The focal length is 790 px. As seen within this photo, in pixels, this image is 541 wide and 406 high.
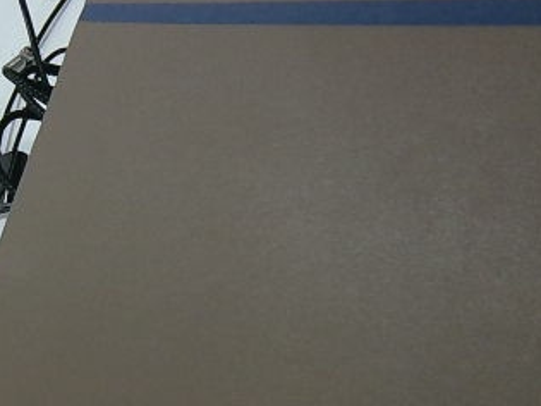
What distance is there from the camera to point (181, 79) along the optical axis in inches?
13.76

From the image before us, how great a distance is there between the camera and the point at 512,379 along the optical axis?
0.728 feet

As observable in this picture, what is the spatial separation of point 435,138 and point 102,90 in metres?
0.18

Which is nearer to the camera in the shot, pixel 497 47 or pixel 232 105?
pixel 497 47

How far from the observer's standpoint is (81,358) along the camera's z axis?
33.1cm

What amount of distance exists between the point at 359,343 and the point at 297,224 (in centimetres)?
5.2

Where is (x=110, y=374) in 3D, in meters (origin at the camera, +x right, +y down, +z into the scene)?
(-0.065, 0.070, 0.317)

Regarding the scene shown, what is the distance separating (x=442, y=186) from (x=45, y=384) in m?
0.19

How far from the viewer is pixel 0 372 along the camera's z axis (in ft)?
1.19

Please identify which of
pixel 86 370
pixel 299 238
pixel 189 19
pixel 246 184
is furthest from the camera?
pixel 189 19

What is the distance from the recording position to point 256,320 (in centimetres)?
28.1

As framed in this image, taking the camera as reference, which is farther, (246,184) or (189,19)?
(189,19)

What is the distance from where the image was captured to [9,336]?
36.6 cm

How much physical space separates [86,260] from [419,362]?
0.556ft

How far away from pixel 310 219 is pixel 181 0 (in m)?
0.14

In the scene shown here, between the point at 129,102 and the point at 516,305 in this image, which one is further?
the point at 129,102

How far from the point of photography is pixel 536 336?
0.22 meters

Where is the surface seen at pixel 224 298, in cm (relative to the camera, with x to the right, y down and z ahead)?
(-1.7, 3.6, 29.4)

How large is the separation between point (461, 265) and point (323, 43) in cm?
10.7

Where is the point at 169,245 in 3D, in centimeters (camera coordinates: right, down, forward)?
(-4.1, 1.7, 32.1)

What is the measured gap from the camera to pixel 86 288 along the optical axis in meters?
0.34

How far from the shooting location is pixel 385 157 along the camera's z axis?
0.27m

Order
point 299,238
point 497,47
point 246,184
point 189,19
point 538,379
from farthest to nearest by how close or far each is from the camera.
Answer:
point 189,19, point 246,184, point 299,238, point 497,47, point 538,379
